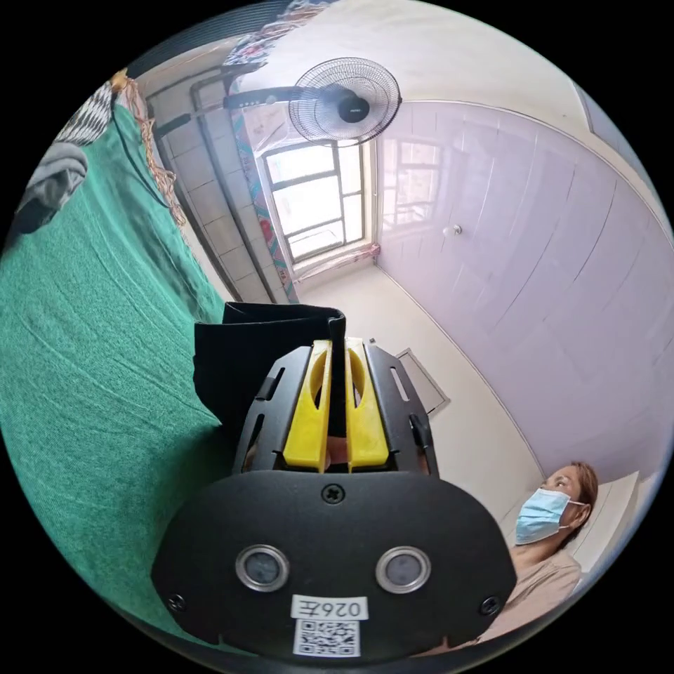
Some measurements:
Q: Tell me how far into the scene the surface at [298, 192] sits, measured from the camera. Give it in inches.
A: 116.9
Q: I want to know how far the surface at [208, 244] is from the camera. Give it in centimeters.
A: 113.7
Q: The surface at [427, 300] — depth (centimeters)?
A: 394.7
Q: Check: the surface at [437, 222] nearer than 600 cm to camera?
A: Yes
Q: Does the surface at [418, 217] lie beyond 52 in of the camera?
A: Yes
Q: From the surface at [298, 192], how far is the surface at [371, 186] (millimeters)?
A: 1486
